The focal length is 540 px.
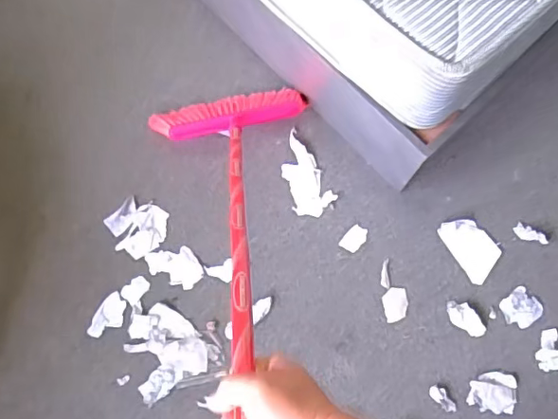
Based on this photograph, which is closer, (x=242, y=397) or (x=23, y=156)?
(x=242, y=397)

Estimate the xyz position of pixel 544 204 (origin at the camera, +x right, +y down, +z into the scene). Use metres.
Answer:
(0.569, -0.011, 1.144)

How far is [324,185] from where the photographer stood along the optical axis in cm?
117.4

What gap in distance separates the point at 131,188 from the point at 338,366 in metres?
0.579

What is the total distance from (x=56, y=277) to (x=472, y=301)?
0.869m

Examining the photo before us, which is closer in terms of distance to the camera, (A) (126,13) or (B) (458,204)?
(B) (458,204)

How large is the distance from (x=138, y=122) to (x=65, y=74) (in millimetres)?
221

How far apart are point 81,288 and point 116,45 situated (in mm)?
584

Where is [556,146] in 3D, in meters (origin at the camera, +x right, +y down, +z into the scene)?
(0.616, -0.140, 1.181)

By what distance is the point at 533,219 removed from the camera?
3.709 ft

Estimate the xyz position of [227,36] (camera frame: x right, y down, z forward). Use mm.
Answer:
(-121, -411, 1278)

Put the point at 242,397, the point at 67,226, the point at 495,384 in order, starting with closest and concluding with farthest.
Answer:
the point at 242,397, the point at 495,384, the point at 67,226

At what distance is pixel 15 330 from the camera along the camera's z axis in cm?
111.4

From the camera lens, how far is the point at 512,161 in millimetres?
1167

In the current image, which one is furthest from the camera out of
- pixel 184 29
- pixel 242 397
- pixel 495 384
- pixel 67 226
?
pixel 184 29

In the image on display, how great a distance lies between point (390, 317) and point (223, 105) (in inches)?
22.64

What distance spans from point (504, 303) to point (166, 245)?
713 millimetres

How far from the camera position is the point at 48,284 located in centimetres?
113.3

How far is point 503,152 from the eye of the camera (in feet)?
3.838

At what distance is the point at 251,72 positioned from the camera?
4.068 feet

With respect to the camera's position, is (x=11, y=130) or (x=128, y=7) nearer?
(x=11, y=130)

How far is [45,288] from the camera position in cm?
113.4

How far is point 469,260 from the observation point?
1.124m
